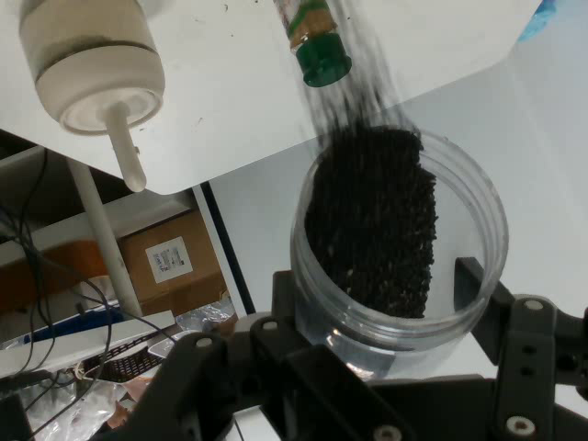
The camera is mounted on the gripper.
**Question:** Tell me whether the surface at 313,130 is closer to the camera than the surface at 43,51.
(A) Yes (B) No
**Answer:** B

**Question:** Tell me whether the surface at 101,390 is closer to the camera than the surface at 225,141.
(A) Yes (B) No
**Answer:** B

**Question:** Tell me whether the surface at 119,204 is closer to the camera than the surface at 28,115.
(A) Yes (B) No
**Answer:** B

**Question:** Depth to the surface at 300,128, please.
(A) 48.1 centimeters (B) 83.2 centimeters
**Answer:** B

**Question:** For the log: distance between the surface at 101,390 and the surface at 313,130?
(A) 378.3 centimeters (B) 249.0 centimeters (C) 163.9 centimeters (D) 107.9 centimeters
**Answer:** C

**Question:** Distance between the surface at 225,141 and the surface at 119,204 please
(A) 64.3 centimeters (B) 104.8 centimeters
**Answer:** A

